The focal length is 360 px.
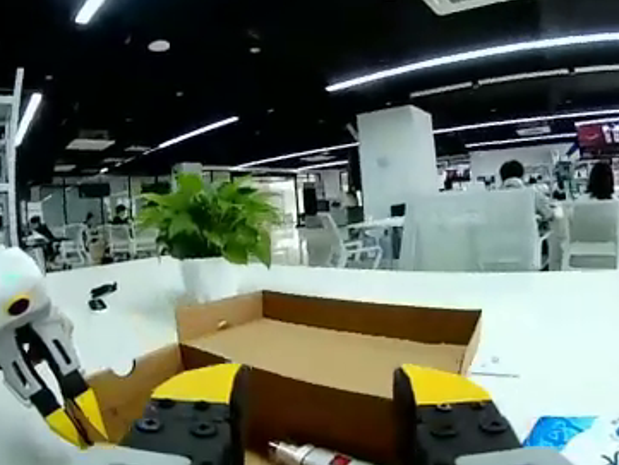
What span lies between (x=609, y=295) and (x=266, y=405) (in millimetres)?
683

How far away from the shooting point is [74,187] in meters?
4.85

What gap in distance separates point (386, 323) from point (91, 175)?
5902 millimetres

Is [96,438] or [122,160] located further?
[122,160]

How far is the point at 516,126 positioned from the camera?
15.714ft

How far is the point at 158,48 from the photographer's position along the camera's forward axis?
301.5 cm

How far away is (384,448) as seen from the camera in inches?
9.45

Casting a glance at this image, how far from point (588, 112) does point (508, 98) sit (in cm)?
139.2

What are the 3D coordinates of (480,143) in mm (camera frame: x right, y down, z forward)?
(2688, -1357, 5072)

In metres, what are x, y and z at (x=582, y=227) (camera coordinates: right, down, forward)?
(1.975, 0.003, 2.075)

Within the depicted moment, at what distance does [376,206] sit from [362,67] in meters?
2.17

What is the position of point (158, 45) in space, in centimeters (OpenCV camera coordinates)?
(-148.1, -179.9, 295.3)

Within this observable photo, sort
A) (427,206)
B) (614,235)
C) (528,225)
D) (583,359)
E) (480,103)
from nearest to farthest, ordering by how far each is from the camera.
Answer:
1. (583,359)
2. (528,225)
3. (427,206)
4. (614,235)
5. (480,103)

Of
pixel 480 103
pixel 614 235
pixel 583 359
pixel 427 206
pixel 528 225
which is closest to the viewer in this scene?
pixel 583 359

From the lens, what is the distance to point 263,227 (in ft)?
2.93

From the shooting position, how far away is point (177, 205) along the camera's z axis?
816mm

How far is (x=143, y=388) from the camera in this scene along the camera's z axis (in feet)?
1.10

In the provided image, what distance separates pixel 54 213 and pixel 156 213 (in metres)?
5.25

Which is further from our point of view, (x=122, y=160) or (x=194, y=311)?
(x=122, y=160)

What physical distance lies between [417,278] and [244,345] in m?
0.69

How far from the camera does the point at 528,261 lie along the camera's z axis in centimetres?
91.8

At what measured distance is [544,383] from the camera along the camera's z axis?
1.103ft

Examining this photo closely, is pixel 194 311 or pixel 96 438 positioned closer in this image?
pixel 96 438
